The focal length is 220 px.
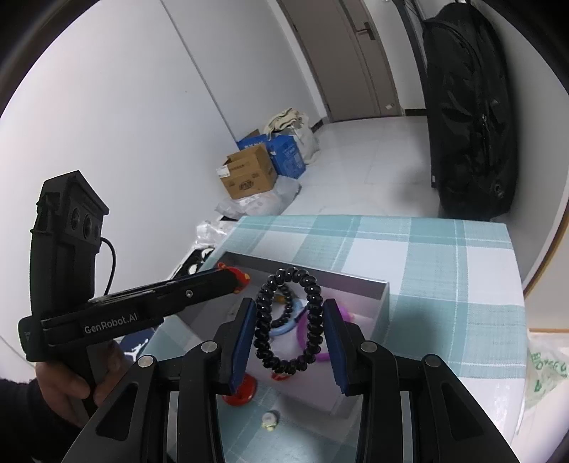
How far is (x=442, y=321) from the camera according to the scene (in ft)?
0.505

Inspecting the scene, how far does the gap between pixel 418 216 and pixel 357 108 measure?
5.952ft

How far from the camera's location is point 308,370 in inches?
6.78

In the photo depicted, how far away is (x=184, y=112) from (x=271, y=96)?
88.1 cm

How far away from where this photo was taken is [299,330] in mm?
190

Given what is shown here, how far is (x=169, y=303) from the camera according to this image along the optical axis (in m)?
0.109

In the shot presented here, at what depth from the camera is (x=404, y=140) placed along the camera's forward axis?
1364mm

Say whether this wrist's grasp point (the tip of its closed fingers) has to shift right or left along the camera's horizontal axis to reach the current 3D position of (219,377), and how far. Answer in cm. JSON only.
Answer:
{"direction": "left", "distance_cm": 2.6}

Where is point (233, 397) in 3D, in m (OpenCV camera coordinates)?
(-0.054, 0.144, 0.170)

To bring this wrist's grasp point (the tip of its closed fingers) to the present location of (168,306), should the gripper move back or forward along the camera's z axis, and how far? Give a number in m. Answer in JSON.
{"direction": "back", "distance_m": 0.022}

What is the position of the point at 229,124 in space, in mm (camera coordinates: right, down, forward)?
(-387, -789, 1218)

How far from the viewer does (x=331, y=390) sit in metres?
0.151

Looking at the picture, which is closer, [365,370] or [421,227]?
[365,370]

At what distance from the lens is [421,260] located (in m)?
0.209

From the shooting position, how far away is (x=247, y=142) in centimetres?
125.7

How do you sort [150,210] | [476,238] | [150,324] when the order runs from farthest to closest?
1. [150,210]
2. [476,238]
3. [150,324]

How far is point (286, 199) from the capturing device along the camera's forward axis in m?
1.187

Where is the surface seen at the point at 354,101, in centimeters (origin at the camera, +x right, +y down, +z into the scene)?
(69.9, -157.7, 192.9)

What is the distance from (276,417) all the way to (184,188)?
1.140 metres

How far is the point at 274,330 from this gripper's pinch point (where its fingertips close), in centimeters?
8.9

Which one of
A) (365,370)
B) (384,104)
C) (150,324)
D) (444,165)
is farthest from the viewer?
(384,104)

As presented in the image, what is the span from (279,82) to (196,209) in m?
1.406

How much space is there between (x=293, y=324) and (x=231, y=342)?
13.4 centimetres

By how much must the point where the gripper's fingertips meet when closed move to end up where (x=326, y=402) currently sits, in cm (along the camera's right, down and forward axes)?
(2.9, 9.0, 1.6)

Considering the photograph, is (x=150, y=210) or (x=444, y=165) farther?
(x=150, y=210)

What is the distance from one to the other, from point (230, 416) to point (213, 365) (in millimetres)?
151
